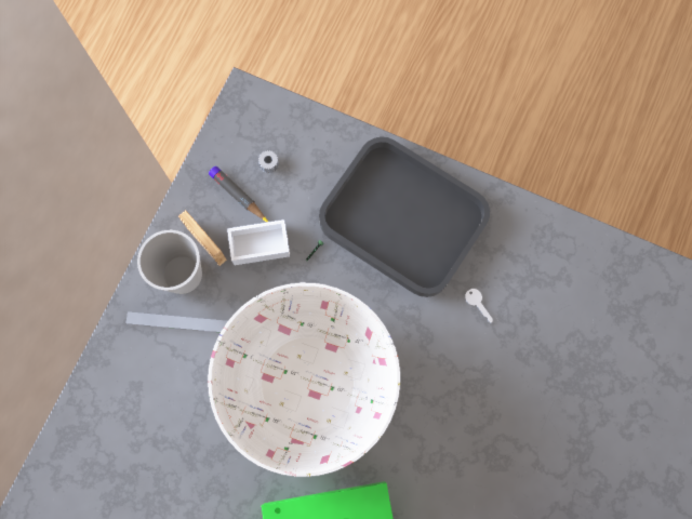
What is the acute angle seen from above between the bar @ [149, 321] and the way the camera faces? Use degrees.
87
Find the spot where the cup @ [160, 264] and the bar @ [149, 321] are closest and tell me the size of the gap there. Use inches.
1
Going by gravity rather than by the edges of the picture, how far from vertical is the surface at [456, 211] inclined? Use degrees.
90
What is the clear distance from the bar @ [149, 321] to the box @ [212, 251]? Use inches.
3
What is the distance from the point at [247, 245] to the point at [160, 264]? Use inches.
4
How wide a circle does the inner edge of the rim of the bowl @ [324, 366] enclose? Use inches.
8
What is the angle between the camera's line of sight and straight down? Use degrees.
13
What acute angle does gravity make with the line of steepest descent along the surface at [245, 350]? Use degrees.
39
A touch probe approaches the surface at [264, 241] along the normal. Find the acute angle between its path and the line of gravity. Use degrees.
0
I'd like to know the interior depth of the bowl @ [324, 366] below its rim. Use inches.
4
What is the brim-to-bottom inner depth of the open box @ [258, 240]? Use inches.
1
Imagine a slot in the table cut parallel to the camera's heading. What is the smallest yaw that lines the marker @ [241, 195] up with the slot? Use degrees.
49
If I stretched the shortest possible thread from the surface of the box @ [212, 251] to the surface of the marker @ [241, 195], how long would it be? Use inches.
2
